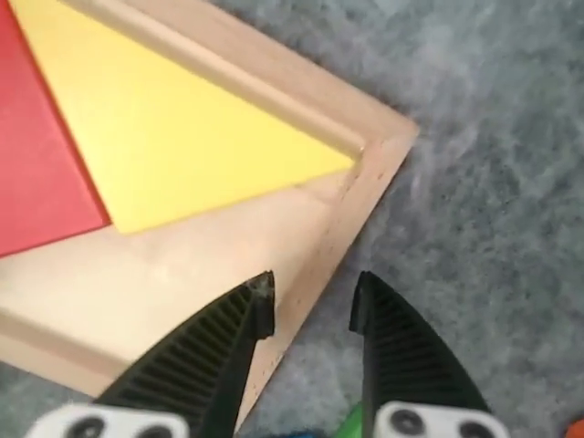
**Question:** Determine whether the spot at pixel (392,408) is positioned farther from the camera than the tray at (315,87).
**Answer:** no

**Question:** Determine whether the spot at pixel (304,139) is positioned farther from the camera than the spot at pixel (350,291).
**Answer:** no

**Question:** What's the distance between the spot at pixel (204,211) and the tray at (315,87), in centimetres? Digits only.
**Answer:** 4.6

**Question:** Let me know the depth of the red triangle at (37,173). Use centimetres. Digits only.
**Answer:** 11.2

